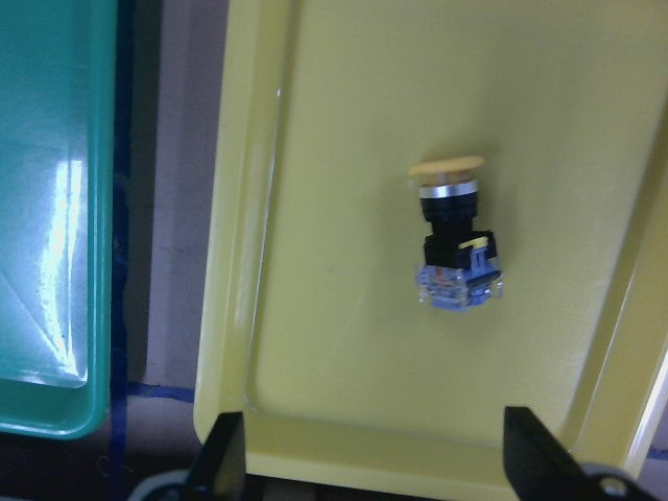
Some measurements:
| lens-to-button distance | 24.9 cm. |
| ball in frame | NO. |
